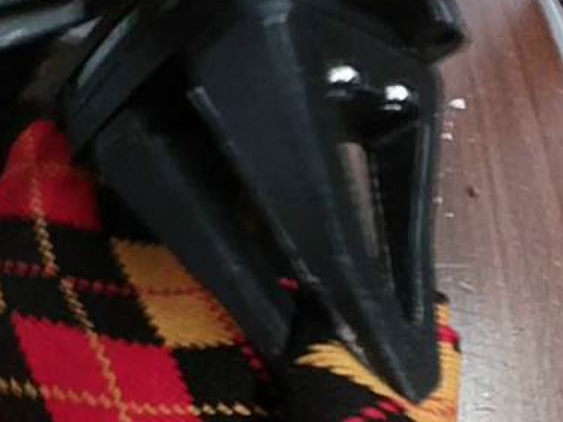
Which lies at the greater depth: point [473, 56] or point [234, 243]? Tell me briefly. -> Point [473, 56] is more distant.
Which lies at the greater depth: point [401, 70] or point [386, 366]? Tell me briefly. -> Point [401, 70] is more distant.
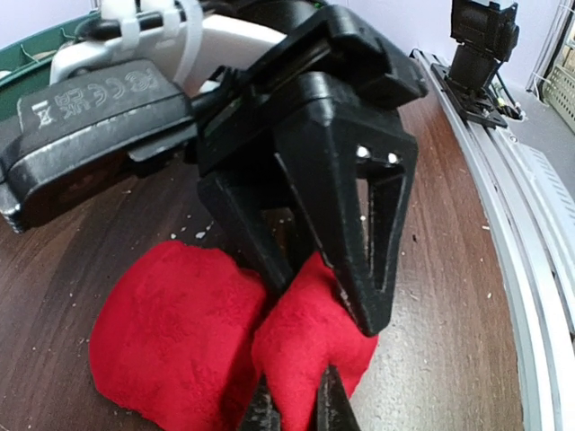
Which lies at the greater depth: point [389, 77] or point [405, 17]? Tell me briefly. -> Point [405, 17] is more distant.
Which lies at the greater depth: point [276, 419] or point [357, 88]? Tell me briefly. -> Point [357, 88] is more distant.
